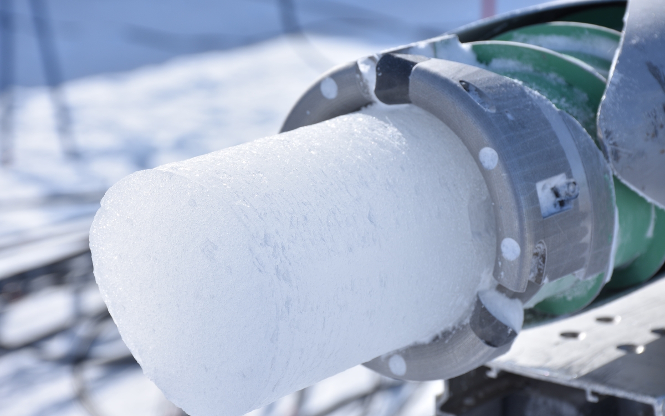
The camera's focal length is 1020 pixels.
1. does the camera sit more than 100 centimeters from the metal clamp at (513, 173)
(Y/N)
N
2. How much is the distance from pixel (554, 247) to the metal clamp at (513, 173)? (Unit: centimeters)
4.1
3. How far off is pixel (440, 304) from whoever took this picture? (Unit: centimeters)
48.6
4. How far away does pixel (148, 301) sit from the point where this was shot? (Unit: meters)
0.440
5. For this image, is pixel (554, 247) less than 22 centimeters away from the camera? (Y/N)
N
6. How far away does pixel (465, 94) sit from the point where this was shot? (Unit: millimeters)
464
